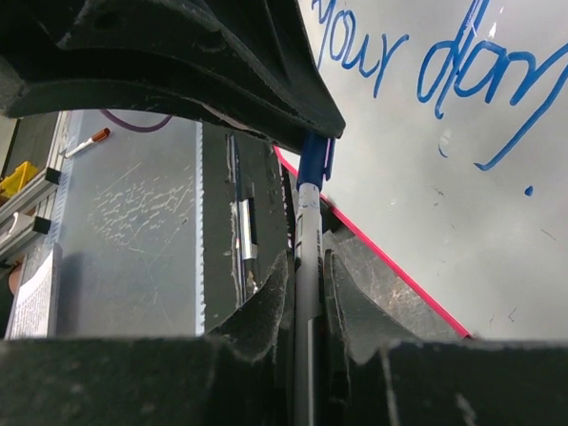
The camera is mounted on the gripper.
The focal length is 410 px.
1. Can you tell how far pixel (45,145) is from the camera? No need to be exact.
368 cm
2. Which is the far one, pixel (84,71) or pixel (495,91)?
pixel (495,91)
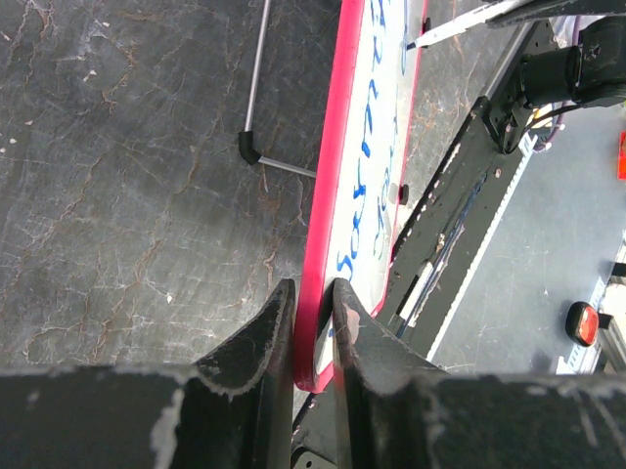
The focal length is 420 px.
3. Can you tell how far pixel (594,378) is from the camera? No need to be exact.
4 cm
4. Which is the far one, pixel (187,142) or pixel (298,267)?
pixel (298,267)
